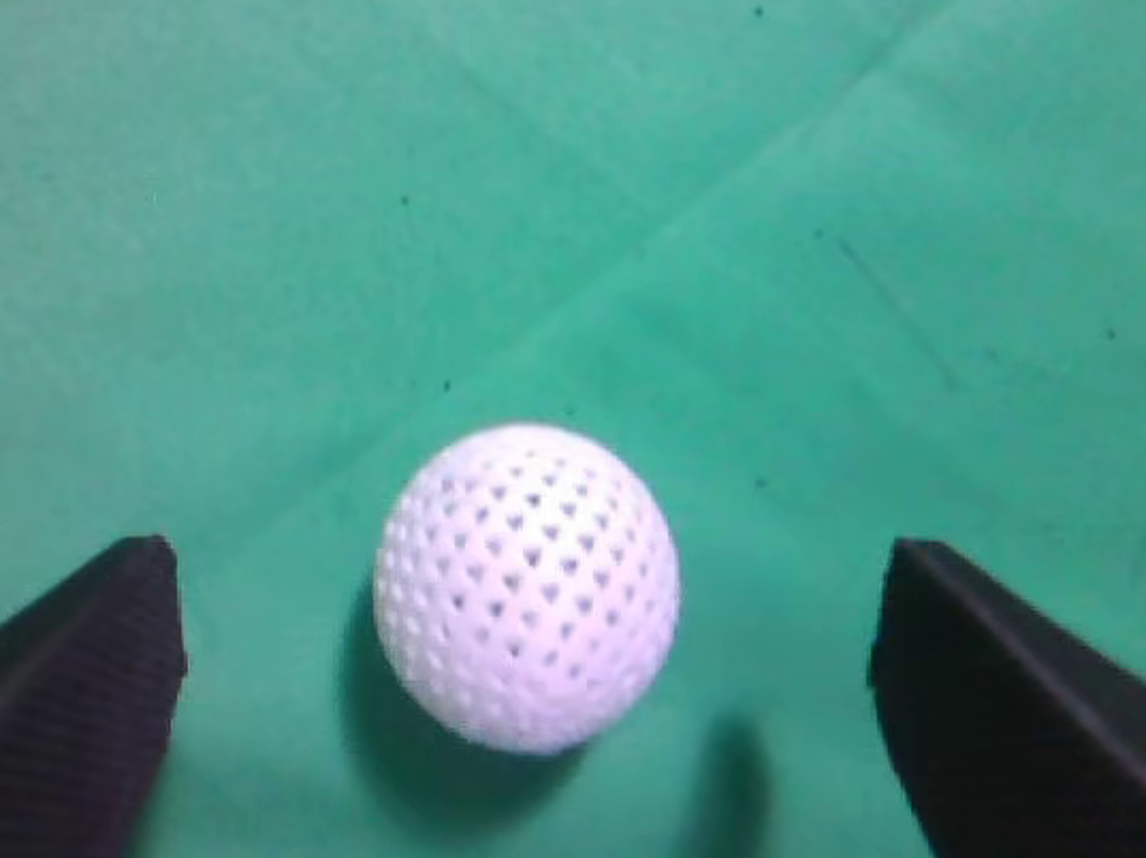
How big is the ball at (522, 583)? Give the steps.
Real size ≈ 3.9 cm
Opposite edges: (414, 475), (637, 699)
Size in the image = √((637 − 414)² + (699 − 475)²) = 316 px
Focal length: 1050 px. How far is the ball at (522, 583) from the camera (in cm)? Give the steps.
Depth = focal length × real size / size in the image = 1050 × 3.9 / 316 = 13.0 cm
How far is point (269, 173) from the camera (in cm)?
16.1
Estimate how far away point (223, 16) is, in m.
0.160
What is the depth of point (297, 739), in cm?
16.2
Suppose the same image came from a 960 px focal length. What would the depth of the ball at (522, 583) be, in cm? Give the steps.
Depth = focal length × real size / size in the image = 960 × 3.9 / 316 = 11.8 cm
